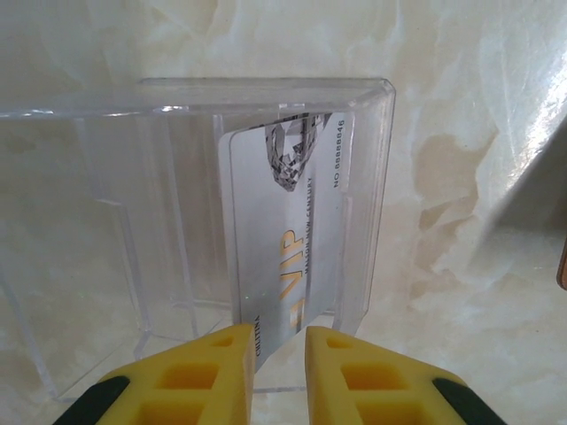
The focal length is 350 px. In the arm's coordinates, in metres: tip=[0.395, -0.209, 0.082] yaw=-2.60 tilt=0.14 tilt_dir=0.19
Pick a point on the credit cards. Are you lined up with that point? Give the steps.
Credit cards: at (288, 239)
Spot straight below the gripper: (292, 276)
Error right in the image ≈ -0.002 m
Error up in the image ≈ 0.014 m
Image right, in the arm's axes = (cos(yaw), sin(yaw)) = (cos(-2.60), sin(-2.60)) = (-0.857, -0.516)
Image up, in the arm's axes = (-sin(yaw), cos(yaw)) = (0.516, -0.857)
Move = error right * image right + error up * image up = -0.002 * (-0.857, -0.516) + 0.014 * (0.516, -0.857) = (0.009, -0.011) m
Goal = tip + move = (0.395, -0.209) + (0.009, -0.011) = (0.404, -0.220) m
Length of the move = sqrt(0.009^2 + (-0.011)^2) = 0.014 m
Lined up (within 0.02 m)? 0.014 < 0.02, so yes
